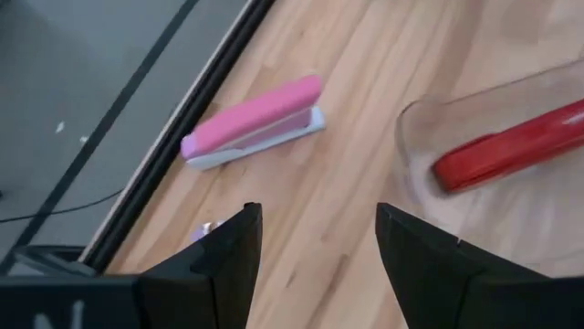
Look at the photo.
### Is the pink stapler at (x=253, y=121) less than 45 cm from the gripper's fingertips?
yep

